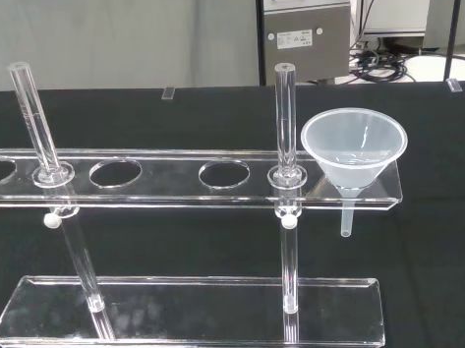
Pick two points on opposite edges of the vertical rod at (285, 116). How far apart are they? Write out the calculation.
Actual size ~ 10.1 cm
Opposite edges: (285, 63), (286, 180)
Size in the image = sqrt((286 - 285)**2 + (180 - 63)**2) = 117 px
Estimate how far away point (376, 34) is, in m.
2.472
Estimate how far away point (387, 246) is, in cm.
73.7
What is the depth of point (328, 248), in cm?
73.4
